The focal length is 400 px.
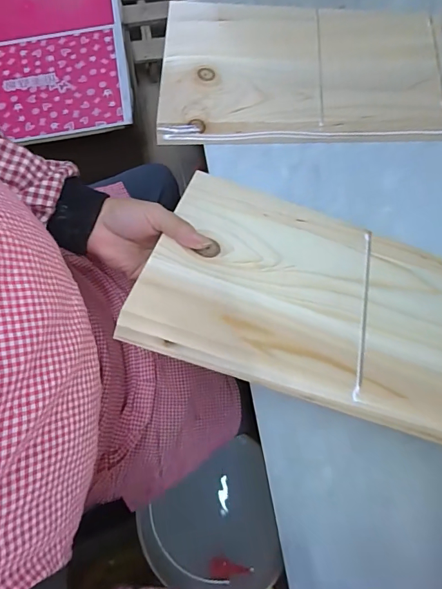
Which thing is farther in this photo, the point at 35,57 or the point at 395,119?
the point at 35,57

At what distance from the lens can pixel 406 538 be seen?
388mm

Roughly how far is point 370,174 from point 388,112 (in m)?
0.083

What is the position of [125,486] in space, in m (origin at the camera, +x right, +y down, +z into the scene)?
(-0.118, 0.222, 0.483)

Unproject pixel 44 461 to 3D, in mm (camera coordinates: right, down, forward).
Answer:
(-93, 84, 205)

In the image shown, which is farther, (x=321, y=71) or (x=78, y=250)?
(x=321, y=71)

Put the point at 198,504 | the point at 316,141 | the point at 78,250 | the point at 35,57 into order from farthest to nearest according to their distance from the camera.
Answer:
1. the point at 35,57
2. the point at 198,504
3. the point at 316,141
4. the point at 78,250

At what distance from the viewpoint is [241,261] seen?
1.262 ft

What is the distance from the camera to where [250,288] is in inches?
14.50

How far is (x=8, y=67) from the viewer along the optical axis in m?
0.823

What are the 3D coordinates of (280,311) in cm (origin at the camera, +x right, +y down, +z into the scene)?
(4.9, 1.2, 36.1)

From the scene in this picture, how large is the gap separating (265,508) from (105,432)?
369 millimetres

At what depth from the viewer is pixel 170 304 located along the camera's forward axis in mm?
344

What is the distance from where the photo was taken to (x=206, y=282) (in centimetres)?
36.4

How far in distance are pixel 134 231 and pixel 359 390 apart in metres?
0.242

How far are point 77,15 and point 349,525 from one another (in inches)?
43.14

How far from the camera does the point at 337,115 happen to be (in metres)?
0.484

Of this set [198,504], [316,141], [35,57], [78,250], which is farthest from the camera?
[35,57]

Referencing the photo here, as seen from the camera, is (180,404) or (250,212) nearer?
(250,212)

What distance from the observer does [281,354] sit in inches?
13.35

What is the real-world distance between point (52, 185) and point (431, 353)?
0.368m

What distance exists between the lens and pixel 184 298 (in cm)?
35.0

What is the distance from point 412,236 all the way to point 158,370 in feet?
1.122
